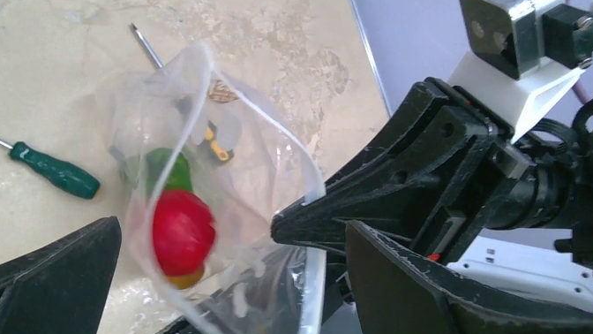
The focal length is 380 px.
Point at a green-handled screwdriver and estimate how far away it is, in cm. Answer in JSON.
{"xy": [64, 174], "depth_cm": 37.0}
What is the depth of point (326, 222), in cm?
22.1
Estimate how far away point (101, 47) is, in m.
0.43
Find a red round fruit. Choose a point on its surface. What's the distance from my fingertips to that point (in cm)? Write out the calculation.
Where the fingertips would meet: pixel (231, 226), depth: about 14.8 cm
Red round fruit: pixel (183, 234), depth: about 30.9 cm
Forward = object depth - fingertip depth = 30.9 - 14.8 = 16.1 cm
Right of the fingertips: about -4.6 cm
Down from the fingertips: about 3.3 cm
Straight-line distance = sqrt(forward^2 + right^2 + down^2) = sqrt(16.1^2 + (-4.6)^2 + 3.3^2) = 17.1 cm
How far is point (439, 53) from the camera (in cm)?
67.9
